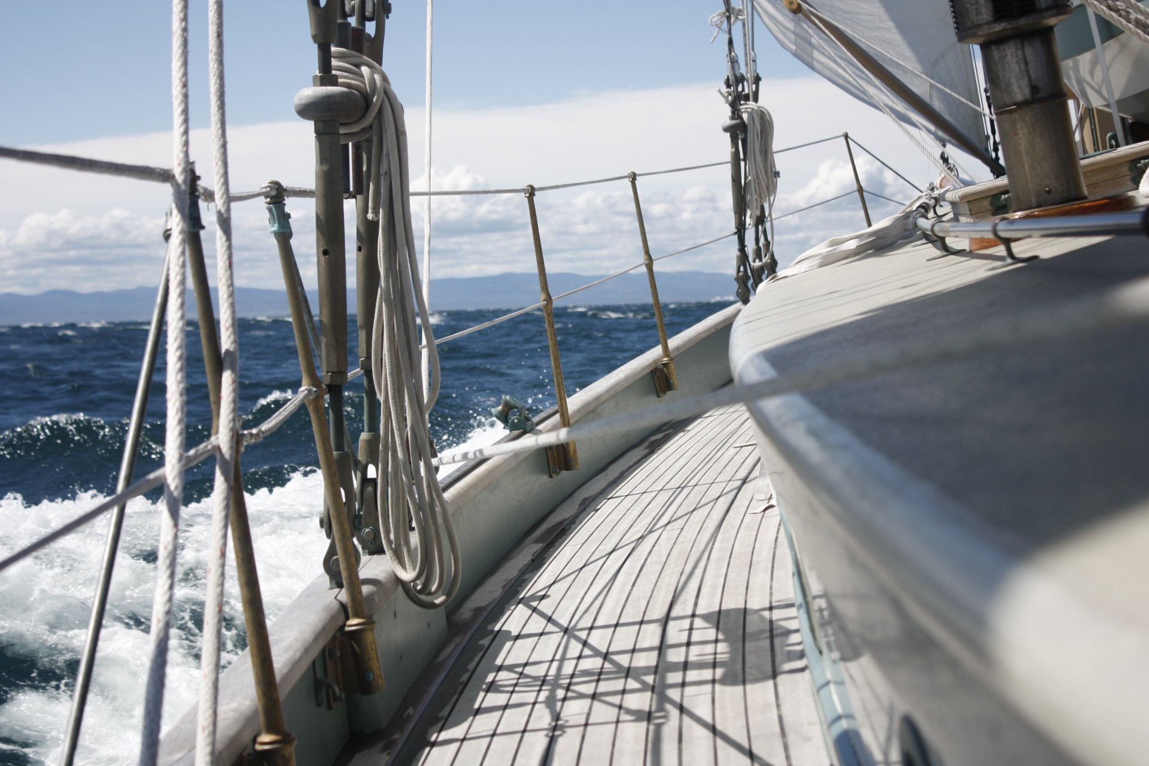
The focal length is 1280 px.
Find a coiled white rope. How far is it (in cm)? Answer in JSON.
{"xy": [401, 365], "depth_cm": 182.8}
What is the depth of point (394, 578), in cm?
189.1
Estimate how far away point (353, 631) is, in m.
1.751
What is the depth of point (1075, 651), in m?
0.804
